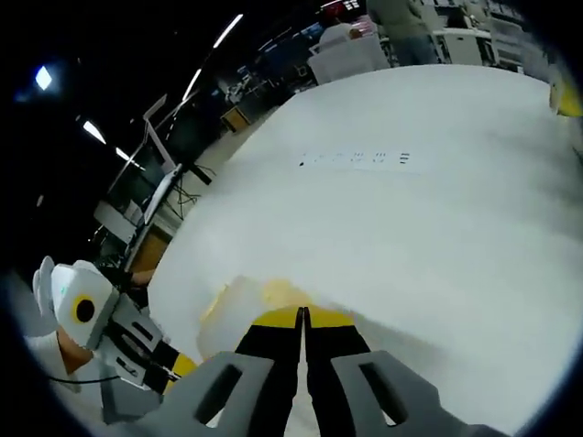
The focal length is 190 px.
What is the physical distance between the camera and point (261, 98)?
15.092ft

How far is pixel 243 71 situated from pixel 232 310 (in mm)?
5840

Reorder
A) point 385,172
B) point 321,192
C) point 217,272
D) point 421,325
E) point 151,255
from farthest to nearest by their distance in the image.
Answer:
point 151,255
point 217,272
point 321,192
point 385,172
point 421,325

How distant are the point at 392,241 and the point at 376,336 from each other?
107 millimetres

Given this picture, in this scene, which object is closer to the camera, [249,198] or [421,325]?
[421,325]

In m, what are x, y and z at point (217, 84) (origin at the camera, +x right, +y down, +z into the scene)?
(-2.182, -3.890, 4.349)

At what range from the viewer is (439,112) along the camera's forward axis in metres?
0.26

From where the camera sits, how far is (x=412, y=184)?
22.1 cm

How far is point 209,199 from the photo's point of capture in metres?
0.64

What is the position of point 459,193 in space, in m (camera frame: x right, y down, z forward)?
(0.205, -0.032, 0.169)

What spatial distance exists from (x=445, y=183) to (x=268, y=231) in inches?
11.37

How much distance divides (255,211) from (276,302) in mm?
214

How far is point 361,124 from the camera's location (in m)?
0.38

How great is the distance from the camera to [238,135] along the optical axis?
464.5 centimetres

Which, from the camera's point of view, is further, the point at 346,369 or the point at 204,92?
the point at 204,92

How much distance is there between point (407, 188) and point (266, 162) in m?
0.39

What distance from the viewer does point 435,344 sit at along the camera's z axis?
0.353 feet

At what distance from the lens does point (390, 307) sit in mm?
158

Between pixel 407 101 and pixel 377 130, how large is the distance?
0.15 metres

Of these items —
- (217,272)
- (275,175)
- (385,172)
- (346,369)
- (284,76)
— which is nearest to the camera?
(346,369)

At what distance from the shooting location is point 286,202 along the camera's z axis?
1.164ft

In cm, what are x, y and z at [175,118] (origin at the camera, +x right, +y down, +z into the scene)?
(-349.1, -299.0, 447.0)

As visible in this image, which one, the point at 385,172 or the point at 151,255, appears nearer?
the point at 385,172
